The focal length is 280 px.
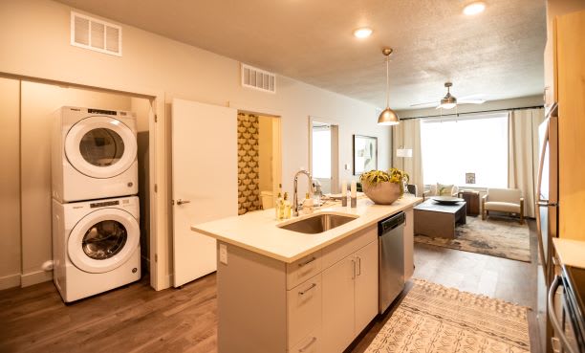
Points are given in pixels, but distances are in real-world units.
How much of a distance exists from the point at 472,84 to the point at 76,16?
5460 mm

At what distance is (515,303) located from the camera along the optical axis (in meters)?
2.54

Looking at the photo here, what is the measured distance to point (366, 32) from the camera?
106 inches

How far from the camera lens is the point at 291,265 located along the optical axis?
1396 mm

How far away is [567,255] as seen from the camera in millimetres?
1370

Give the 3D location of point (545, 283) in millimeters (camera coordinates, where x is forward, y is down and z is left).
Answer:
(1859, 723, -1706)

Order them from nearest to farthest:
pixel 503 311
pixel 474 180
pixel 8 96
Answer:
1. pixel 503 311
2. pixel 8 96
3. pixel 474 180

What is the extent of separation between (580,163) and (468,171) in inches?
229

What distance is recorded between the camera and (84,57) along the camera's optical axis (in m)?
2.32

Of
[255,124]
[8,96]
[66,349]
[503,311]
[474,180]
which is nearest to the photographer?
[66,349]

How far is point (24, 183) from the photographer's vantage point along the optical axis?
298cm

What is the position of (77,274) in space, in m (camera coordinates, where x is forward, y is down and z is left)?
(2.56, 0.91, 2.00)

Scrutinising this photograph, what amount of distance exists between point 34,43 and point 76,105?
4.48 ft

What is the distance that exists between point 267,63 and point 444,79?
113 inches

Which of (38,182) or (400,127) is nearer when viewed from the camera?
(38,182)

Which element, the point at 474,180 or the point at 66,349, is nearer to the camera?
the point at 66,349

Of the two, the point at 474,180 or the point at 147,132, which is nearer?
the point at 147,132

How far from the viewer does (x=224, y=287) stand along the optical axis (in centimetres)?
172

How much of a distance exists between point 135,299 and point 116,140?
163 cm

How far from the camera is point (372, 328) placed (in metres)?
2.22

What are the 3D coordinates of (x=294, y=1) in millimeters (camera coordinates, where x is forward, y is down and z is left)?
(2195, -1394, -19)

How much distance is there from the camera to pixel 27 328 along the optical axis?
7.22ft

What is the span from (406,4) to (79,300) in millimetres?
3933
